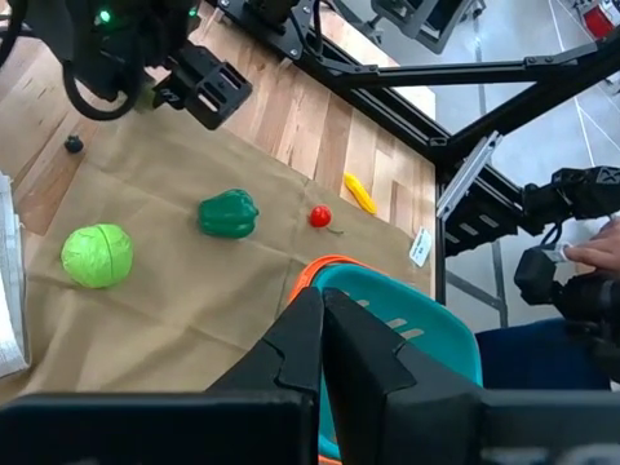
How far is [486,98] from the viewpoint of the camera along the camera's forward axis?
2.88 metres

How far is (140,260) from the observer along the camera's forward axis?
358 millimetres

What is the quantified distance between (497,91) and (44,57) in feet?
9.84

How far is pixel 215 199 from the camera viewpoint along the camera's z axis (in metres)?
0.40

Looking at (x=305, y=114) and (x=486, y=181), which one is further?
(x=486, y=181)

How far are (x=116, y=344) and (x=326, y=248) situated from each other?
10.01 inches

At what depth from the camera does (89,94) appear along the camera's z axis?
0.39 m

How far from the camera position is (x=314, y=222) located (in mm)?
492

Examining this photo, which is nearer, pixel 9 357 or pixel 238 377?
pixel 238 377

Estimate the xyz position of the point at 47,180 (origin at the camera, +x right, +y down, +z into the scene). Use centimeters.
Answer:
(-22.0, -4.4, 33.7)

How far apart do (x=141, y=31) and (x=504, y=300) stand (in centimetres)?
247.1

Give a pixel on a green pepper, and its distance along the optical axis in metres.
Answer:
[225,215], 0.390 metres

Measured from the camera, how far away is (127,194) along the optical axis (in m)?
0.37

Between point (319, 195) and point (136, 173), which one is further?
point (319, 195)

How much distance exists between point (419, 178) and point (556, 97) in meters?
0.21

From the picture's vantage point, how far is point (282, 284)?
1.438 feet

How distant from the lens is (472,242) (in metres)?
0.86

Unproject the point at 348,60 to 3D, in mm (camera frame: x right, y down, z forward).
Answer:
(58, -265, 648)
